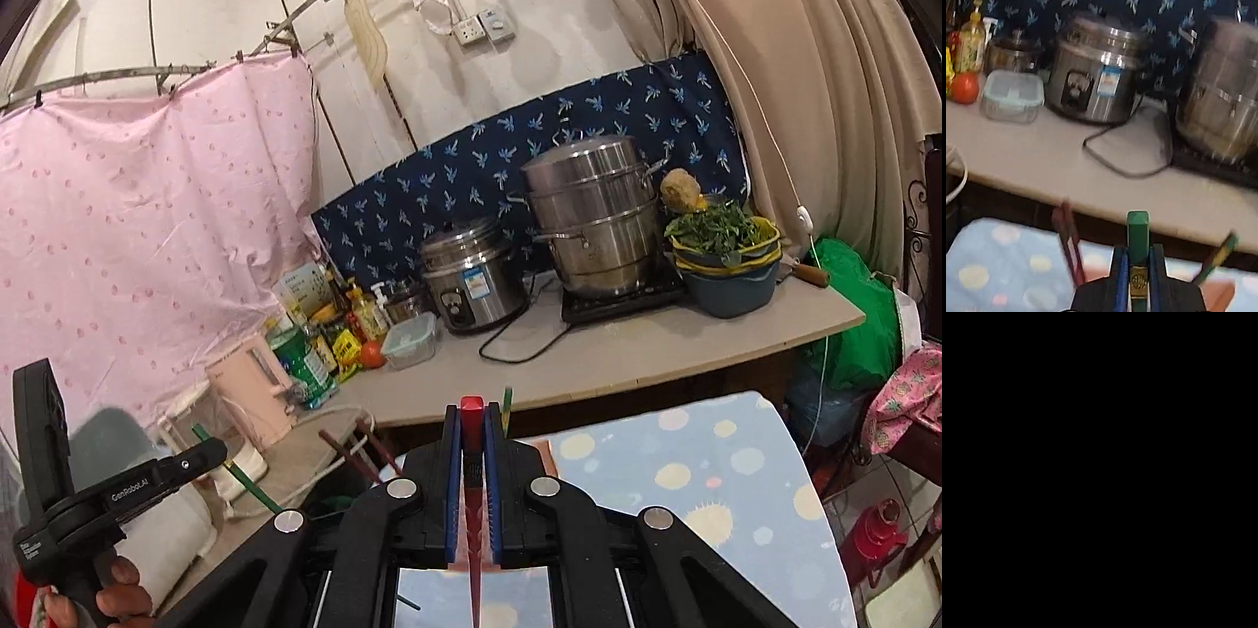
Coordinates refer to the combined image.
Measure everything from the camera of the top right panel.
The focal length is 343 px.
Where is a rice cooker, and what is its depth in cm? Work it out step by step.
Position in the image: (1096, 77)
Opposite edges: (1084, 122), (1108, 22)
Span in pixels = sqrt((1108 - 1084)^2 + (122 - 22)^2) = 103 px
Real span: about 25.4 cm
Depth = focal length * real span / span in pixels = 343 * 25.4 / 103 = 84.6 cm
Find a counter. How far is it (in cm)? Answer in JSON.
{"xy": [1038, 160], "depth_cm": 67.8}
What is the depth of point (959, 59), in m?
0.854
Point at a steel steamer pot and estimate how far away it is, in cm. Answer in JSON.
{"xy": [1241, 93], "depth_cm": 72.7}
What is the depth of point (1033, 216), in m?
0.734
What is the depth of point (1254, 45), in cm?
67.7
